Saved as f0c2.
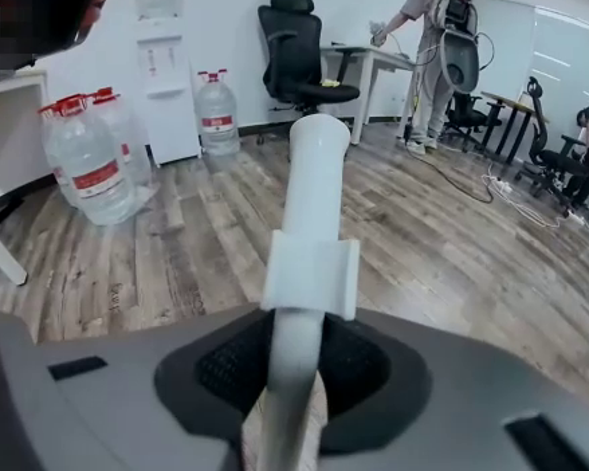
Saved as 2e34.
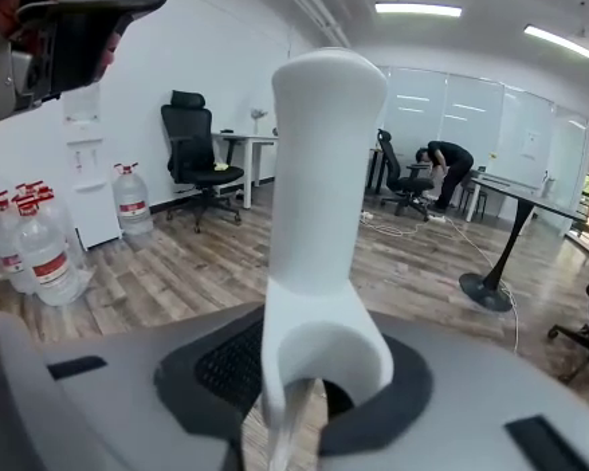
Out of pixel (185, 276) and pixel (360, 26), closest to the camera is pixel (185, 276).
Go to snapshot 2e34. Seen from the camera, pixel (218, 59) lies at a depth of 154.5 centimetres.
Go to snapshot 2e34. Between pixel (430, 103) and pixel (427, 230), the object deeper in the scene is pixel (430, 103).
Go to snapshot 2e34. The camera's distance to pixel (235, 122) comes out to 208.5 centimetres.
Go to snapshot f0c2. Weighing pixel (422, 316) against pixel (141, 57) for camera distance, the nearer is pixel (422, 316).
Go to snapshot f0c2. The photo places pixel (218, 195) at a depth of 90.0 centimetres.
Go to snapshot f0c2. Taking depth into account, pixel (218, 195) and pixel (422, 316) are 91.6 centimetres apart.
